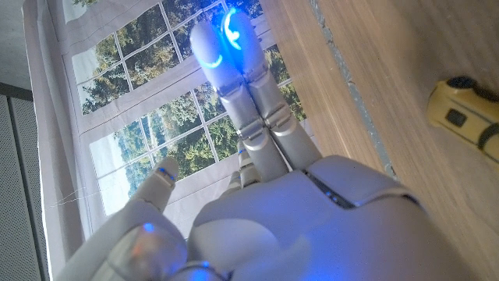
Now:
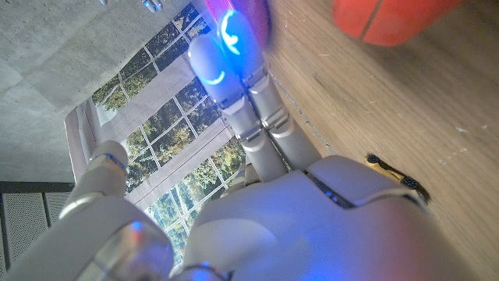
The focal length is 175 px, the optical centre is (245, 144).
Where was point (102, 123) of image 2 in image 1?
[67, 20]
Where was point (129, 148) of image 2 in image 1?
[98, 59]
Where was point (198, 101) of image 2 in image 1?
[190, 16]
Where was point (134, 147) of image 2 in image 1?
[104, 58]
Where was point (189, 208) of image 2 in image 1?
[159, 144]
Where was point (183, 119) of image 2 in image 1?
[168, 36]
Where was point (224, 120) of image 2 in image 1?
hidden
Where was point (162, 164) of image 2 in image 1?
[135, 86]
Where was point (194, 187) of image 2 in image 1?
[169, 121]
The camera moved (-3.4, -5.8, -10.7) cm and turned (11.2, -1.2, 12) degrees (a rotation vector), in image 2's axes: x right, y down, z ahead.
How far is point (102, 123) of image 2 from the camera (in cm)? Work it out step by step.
Match in image 1: (67, 20)
Lens distortion: small, but non-square pixels can throw off triangulation
Estimated depth ~ 87.3 cm
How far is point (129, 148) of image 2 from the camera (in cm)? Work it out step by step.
Match in image 1: (98, 59)
Lens distortion: small, but non-square pixels can throw off triangulation
Estimated depth ~ 78.9 cm
